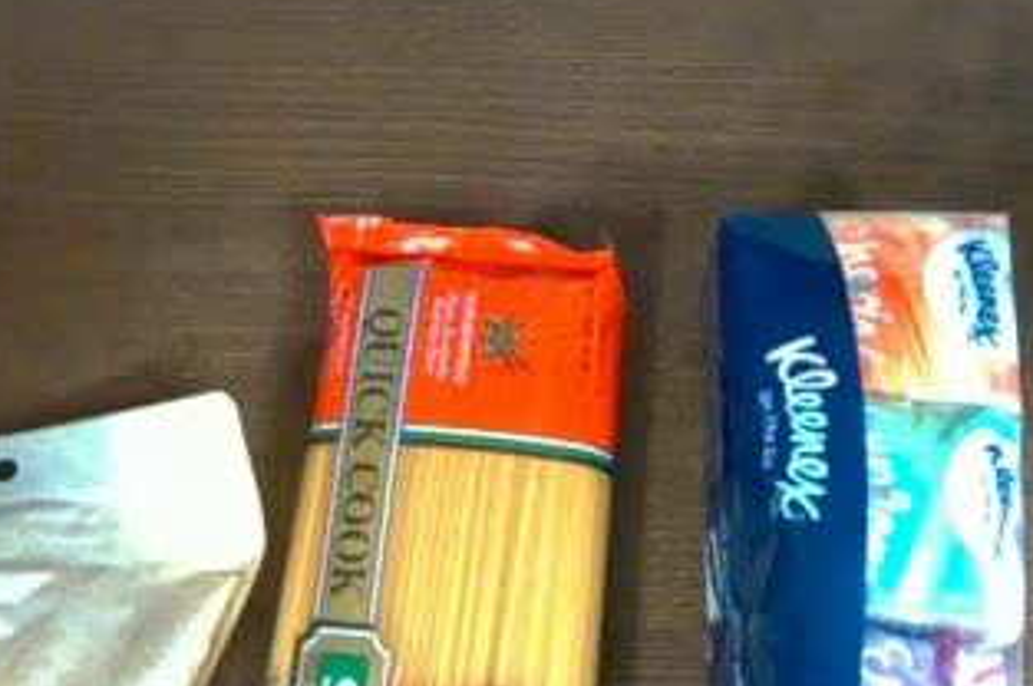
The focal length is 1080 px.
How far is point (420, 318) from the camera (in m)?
0.298
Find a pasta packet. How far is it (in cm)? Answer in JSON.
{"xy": [433, 648], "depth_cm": 26.5}
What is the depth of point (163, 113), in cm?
37.0
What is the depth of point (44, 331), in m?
0.342
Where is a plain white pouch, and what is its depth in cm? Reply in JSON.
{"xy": [37, 555], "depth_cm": 28.9}
